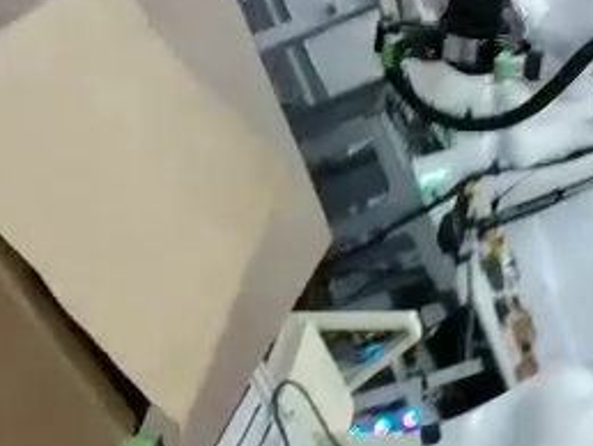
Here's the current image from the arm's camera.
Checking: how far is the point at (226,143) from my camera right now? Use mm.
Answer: The camera is 563 mm from the point at (226,143).
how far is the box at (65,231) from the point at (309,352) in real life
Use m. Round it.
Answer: Just about 1.06 m.
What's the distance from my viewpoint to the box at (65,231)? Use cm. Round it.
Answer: The box at (65,231) sits about 37 cm away.
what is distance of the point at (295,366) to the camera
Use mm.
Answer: The camera is 1330 mm from the point at (295,366).
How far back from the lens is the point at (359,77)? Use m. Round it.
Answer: Roughly 3.57 m.
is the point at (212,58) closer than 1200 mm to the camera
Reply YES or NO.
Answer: YES
